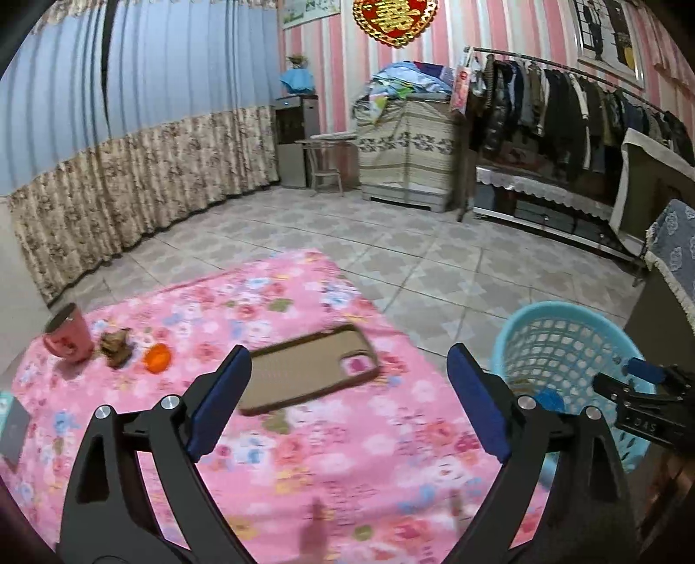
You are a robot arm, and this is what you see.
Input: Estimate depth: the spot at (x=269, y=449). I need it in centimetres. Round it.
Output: 18 centimetres.
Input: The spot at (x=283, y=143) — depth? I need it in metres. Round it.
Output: 2.58 metres.
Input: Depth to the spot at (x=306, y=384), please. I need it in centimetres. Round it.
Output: 24 centimetres.
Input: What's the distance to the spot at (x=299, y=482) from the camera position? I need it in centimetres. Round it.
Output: 15 centimetres.
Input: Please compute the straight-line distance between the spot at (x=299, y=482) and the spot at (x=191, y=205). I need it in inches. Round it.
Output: 104 inches.
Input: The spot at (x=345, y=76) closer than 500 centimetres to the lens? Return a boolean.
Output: True
